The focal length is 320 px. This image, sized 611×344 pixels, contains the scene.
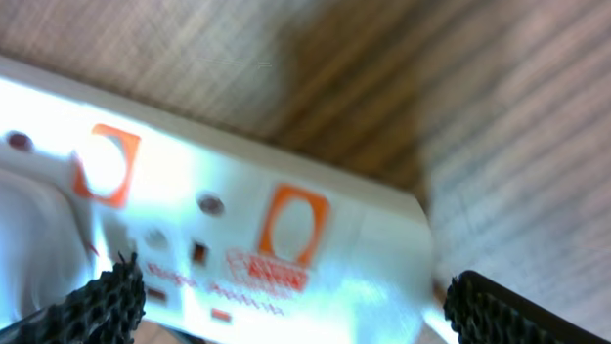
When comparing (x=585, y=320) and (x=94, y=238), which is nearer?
(x=94, y=238)

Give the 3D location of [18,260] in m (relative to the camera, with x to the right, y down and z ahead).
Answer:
(-0.069, 0.021, 0.075)

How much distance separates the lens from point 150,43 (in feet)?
0.304

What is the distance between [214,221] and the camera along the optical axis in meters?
0.085

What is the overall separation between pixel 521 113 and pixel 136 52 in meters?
0.115

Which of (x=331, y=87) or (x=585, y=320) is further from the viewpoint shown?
(x=585, y=320)

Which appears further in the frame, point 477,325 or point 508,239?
point 508,239

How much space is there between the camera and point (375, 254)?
8.7cm

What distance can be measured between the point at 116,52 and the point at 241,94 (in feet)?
0.130

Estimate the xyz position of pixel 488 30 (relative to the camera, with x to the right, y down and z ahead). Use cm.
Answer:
(4.9, -3.8, 8.4)

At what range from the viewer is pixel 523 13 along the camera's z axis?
0.082 metres

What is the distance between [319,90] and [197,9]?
41 mm

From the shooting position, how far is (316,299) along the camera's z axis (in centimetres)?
9.1

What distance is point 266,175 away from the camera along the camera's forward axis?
8.5 cm

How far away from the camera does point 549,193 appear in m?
0.101

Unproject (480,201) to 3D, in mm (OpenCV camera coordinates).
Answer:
(57, 10, 104)

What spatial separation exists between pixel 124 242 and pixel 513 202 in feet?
0.396

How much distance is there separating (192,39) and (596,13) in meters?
0.108

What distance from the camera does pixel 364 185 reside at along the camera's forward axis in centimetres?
9.6

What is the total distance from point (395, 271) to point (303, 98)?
56 mm

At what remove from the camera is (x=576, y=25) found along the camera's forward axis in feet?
0.270
